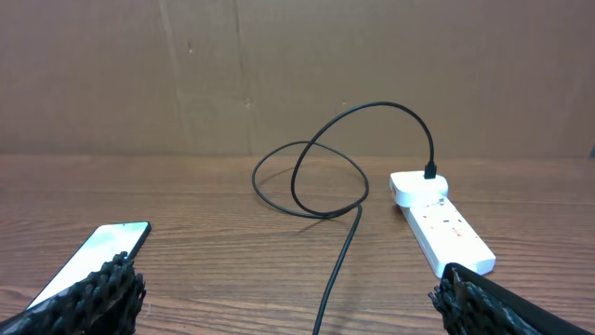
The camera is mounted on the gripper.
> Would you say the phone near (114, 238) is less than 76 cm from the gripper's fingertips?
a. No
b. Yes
b
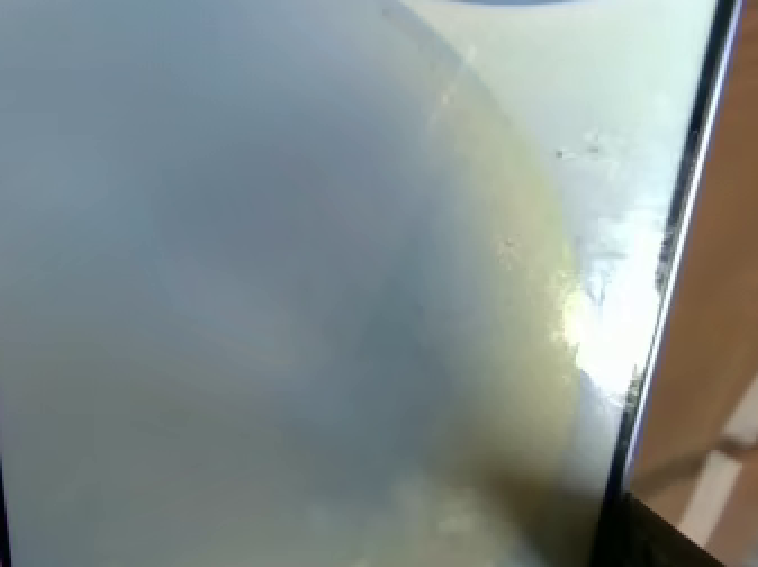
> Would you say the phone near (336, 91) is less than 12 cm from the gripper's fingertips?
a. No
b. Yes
b
